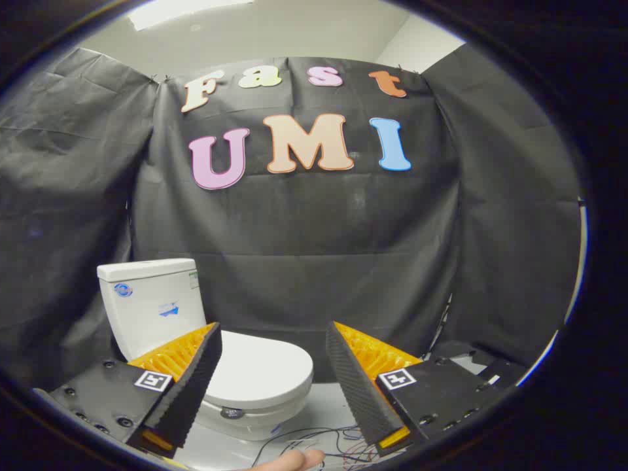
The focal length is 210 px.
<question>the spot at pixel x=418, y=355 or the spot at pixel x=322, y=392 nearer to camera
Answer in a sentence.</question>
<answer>Between the spot at pixel x=418, y=355 and the spot at pixel x=322, y=392, the lens is nearest to the spot at pixel x=322, y=392.</answer>
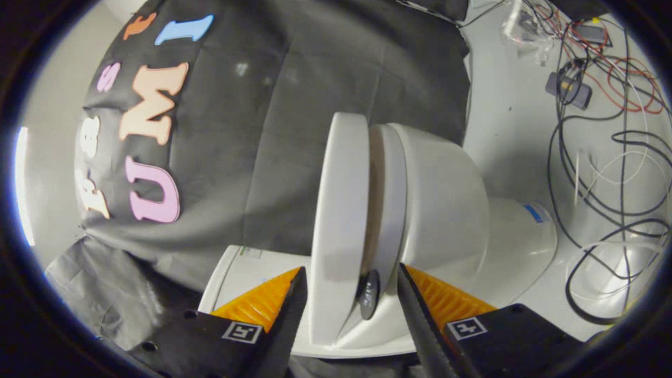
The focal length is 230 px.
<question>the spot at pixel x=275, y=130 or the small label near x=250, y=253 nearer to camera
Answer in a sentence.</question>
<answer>Between the spot at pixel x=275, y=130 and the small label near x=250, y=253, the lens is nearest to the small label near x=250, y=253.</answer>
